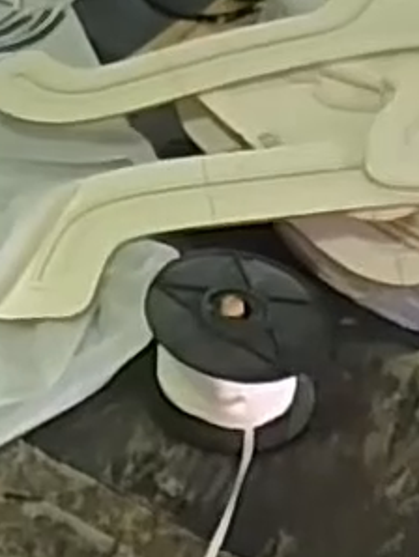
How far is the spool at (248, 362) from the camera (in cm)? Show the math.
Endpoints: (232, 248), (232, 452)
True size ≈ 11.1 cm
Apparent size = 452 - 248 = 204 px
Focal length ≈ 1110 px
Depth = focal length * true size / apparent size = 1110 * 11.1 / 204 = 60.4 cm
